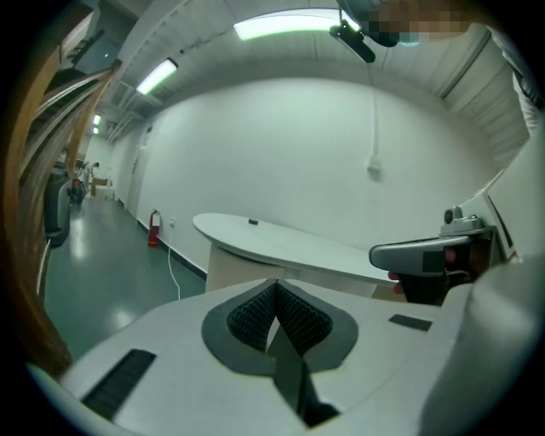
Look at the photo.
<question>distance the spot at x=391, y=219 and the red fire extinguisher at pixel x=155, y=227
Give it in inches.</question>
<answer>The distance is about 87.8 inches.</answer>
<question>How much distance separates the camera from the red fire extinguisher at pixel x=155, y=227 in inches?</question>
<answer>46.9 inches or so.</answer>
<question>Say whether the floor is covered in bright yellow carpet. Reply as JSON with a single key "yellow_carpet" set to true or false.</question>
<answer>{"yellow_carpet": false}</answer>
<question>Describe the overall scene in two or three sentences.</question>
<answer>A wide fisheye view shows an indoor room with plain white walls, a green floor and bright ceiling lights. A white table with a rounded end stands near the wall, and a red fire extinguisher sits on the floor further along it. Dark gripper fingers are in the foreground, and a corridor-like space stretches away on the left.</answer>
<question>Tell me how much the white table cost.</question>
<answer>I can't tell the table's price from the photo.</answer>
